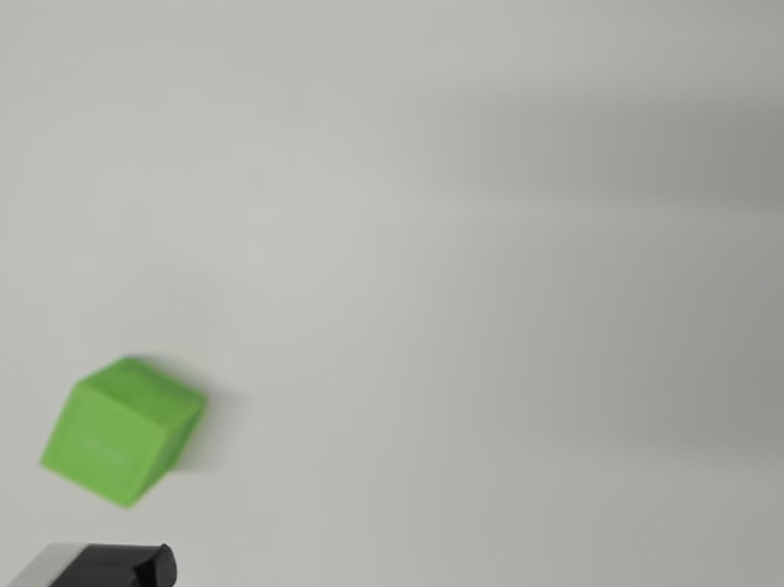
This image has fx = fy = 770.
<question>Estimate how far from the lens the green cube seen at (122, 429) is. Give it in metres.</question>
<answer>~0.413 m</answer>
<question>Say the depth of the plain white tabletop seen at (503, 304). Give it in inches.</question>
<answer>~17.4 in</answer>
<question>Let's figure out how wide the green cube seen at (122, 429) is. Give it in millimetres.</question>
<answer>~69 mm</answer>
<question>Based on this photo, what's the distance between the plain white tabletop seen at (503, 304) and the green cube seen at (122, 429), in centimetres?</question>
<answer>~21.6 cm</answer>
